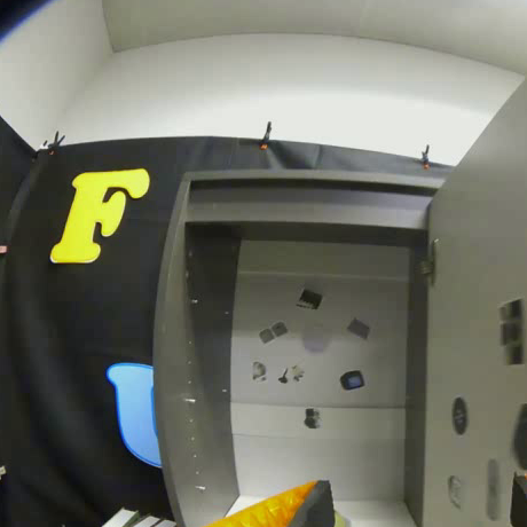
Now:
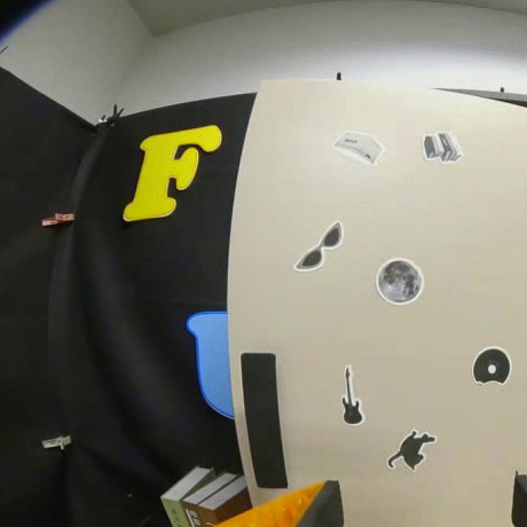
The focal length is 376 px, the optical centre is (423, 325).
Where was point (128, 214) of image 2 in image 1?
[55, 256]
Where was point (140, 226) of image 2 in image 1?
[65, 269]
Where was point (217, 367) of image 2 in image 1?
[136, 417]
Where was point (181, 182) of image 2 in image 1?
[106, 228]
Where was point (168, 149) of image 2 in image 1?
[98, 190]
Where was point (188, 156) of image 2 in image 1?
[115, 200]
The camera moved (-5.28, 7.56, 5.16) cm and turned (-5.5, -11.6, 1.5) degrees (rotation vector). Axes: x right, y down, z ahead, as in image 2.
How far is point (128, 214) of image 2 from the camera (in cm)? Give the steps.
Same point in image 1: (55, 256)
Lens distortion: too large to triangulate
Depth ~ 69.1 cm
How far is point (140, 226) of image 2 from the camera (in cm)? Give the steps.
Same point in image 1: (65, 269)
Lens distortion: too large to triangulate
Depth ~ 70.2 cm
